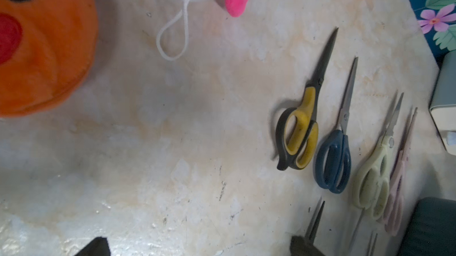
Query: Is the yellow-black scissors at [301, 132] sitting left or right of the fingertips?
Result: right
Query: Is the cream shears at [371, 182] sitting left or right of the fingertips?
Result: right
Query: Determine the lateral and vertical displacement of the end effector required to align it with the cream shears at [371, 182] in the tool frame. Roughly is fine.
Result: right: 24 cm, down: 9 cm
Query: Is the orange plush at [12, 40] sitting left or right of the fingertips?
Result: left
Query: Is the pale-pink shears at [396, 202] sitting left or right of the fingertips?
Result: right
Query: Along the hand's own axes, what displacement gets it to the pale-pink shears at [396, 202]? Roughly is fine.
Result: right: 32 cm, down: 15 cm, forward: 18 cm
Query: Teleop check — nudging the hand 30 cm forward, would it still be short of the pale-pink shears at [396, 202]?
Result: no
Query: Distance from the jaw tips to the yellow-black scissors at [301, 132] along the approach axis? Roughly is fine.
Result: 12 cm
